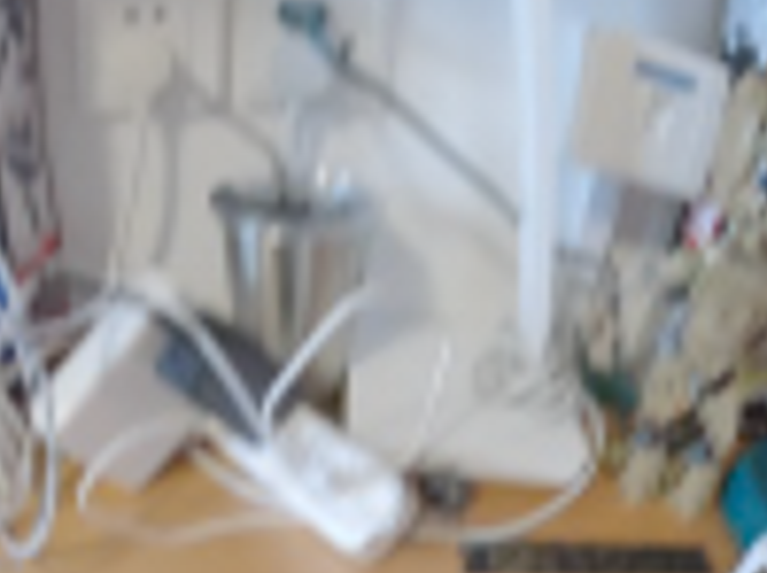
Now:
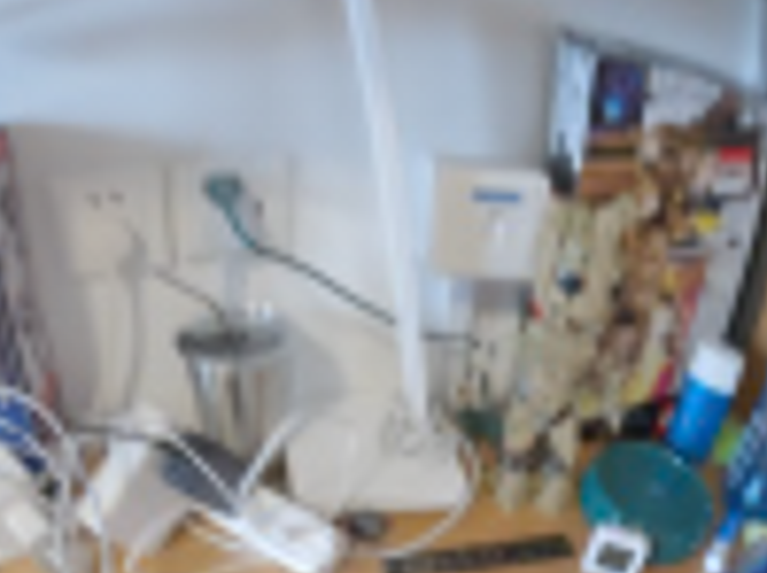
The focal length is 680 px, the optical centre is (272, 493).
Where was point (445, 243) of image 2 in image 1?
[593, 128]
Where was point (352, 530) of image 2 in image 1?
[424, 493]
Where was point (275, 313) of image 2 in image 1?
[353, 186]
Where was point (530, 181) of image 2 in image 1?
[706, 69]
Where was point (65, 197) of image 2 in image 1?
[94, 10]
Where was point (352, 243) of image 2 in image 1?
[468, 112]
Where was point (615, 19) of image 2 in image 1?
out of view
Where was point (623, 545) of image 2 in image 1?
out of view
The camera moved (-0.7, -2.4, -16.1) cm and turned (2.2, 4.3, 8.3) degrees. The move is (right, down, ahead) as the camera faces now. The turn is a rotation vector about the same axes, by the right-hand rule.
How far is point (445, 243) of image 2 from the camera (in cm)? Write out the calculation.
Match in image 1: (593, 128)
Lens distortion: too large to triangulate
Depth by eye ≈ 48.0 cm
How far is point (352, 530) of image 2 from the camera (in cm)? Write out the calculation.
Match in image 1: (424, 493)
Lens distortion: small
With the camera's turn undone = (424, 493) rotated by (-2.2, -4.3, -8.3) degrees = (372, 501)
Shift in y = 501 - 530 = -29 px
Pixels from centre = 501 - 493 = 8 px
Depth = (focal length × move down - pixels from centre × move ahead) / shift = (680 × (-2.4) - 8 × (-16.1)) / (-29) = (-1632 - (-128.8)) / (-29) = -1503.2 / (-29) = 51.8 cm
